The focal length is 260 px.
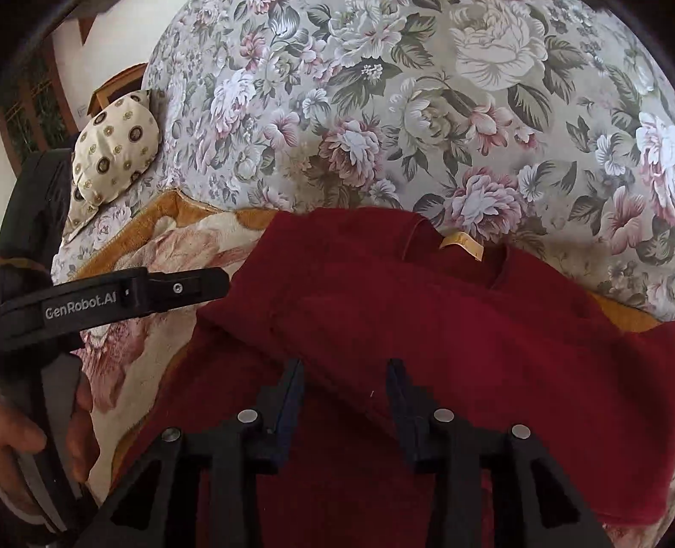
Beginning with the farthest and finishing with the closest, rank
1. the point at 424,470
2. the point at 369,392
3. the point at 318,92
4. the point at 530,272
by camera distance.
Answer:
the point at 318,92 > the point at 530,272 > the point at 369,392 > the point at 424,470

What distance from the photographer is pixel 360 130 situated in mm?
251

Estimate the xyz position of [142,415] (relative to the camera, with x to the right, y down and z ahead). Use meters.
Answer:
(-0.182, 0.124, 0.165)

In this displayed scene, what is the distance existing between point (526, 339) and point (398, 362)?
11.5 cm

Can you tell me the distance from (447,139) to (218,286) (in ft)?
0.753

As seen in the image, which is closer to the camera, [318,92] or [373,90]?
[373,90]

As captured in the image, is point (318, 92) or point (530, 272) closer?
point (530, 272)

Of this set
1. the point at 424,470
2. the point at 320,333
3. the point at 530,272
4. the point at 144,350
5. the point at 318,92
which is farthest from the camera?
the point at 318,92

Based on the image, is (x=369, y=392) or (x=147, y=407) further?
(x=147, y=407)

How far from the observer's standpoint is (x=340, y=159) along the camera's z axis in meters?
0.279

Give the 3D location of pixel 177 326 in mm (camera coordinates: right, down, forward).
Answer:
(-170, 52, 239)

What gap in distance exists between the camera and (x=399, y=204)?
0.270 m

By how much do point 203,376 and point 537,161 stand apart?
33.9 cm

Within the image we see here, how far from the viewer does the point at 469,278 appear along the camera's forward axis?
0.702 ft

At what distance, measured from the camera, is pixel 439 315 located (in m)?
0.169

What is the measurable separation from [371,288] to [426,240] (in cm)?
10.2

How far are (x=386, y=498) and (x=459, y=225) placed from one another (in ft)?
0.798

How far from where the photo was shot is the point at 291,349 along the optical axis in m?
0.167

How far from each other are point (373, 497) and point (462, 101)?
0.313 m

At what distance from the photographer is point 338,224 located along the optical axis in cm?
26.0

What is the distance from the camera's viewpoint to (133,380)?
0.194 meters

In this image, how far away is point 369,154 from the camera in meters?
0.256

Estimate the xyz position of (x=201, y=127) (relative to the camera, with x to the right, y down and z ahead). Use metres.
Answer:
(-0.254, -0.284, 0.392)
